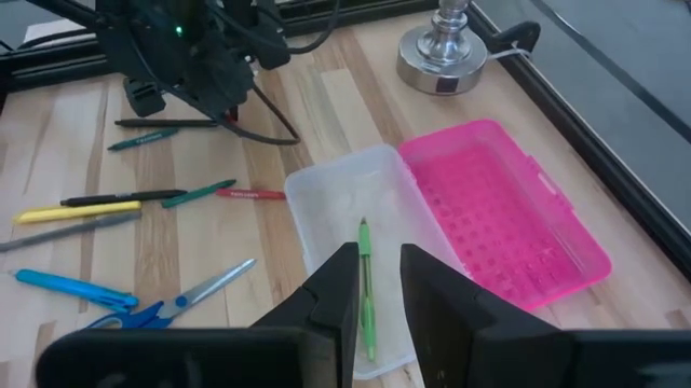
Q: Would you say the dark pen at (162, 194) is less than 82 centimetres from the gripper's fingertips?
A: Yes.
Q: tcp to the green pen at (207, 190) along the approach axis, how far
Answer in centimeters.
A: 29.2
Q: You're trying to reach the blue-handled scissors at (154, 317). Move left or right?
A: left
Q: In the approach direction, what's the distance between the fingertips and the blue-handled scissors at (154, 317) (centimeters)?
A: 17.4
